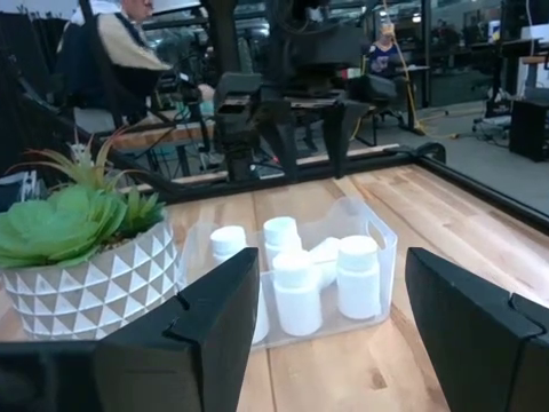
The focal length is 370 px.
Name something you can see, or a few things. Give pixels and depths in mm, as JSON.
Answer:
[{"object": "bottles", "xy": [359, 275], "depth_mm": 311}]

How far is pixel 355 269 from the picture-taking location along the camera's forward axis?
0.31m

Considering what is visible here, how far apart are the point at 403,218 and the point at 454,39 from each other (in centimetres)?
425.9

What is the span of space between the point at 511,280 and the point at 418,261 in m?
0.36

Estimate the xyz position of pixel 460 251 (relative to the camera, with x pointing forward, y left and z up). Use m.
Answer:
(0.442, -0.231, -0.056)

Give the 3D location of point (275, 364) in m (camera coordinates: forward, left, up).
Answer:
(0.322, -0.001, -0.137)

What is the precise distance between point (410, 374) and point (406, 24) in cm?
444.5

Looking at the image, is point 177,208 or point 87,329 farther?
point 177,208

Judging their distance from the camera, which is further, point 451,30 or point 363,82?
point 451,30

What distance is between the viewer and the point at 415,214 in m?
0.55

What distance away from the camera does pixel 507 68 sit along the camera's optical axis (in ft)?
11.41

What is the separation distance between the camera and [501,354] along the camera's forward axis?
6.0 cm

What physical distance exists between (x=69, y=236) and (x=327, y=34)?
276mm

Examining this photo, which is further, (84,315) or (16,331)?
(16,331)

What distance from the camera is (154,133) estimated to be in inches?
66.49

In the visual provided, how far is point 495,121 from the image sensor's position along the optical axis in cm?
387.5

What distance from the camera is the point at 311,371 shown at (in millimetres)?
309

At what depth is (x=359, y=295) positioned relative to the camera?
1.043 ft
